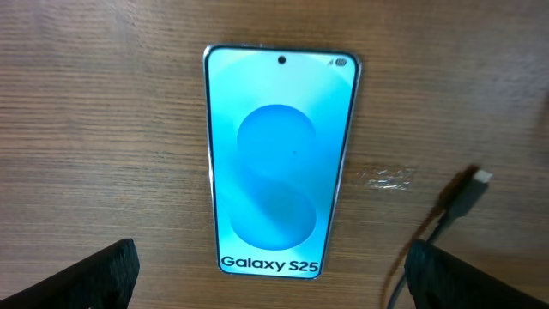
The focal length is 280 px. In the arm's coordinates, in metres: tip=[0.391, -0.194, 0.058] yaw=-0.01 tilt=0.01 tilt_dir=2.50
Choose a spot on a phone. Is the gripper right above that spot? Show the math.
Phone: pixel (280, 91)
Going straight down, the gripper lands at: (274, 169)
Gap right in the image ≈ 0.003 m
Gap up in the image ≈ 0.042 m
Image right, in the arm's axes = (cos(yaw), sin(yaw)) = (cos(-0.01), sin(-0.01)) = (1.000, -0.010)
Image up, in the arm's axes = (-sin(yaw), cos(yaw)) = (0.010, 1.000)
Move = gap right · image right + gap up · image up = 0.003 · (1.000, -0.010) + 0.042 · (0.010, 1.000) = (0.003, 0.042) m
Goal = tip + move = (0.391, -0.194) + (0.003, 0.042) = (0.394, -0.152) m
Distance to move = √(0.003² + 0.042²) = 0.042 m
Lined up (within 0.02 m)? 0.042 ≥ 0.02, so no
